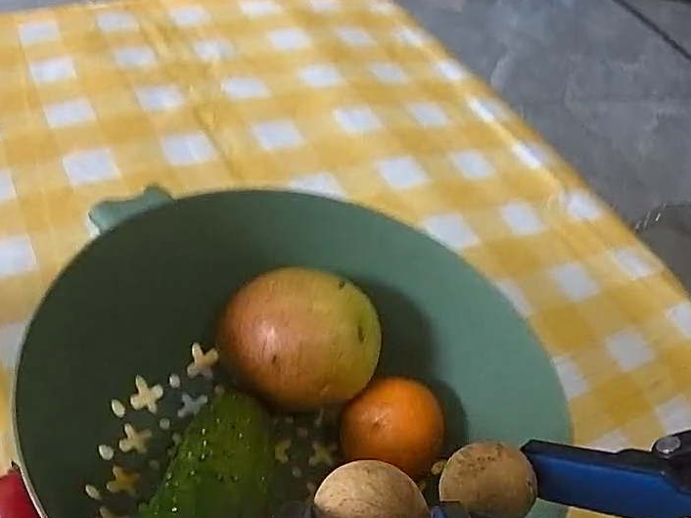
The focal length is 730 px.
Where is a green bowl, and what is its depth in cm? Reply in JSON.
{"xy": [280, 227], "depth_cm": 30.3}
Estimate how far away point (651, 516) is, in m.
0.176
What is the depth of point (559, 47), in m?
1.668
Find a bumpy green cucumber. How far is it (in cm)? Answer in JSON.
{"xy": [207, 467], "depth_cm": 21.4}
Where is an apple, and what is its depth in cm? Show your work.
Pixel: (299, 352)
Endpoints: (218, 326), (381, 353)
Span in pixels = √((381 - 218)² + (353 - 326)²) = 165 px
True span ≈ 6.6 cm
Depth = focal length × true span / span in pixels = 730 × 6.6 / 165 = 29.2 cm
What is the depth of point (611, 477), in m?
0.182
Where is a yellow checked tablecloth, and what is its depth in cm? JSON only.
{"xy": [202, 105], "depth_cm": 44.8}
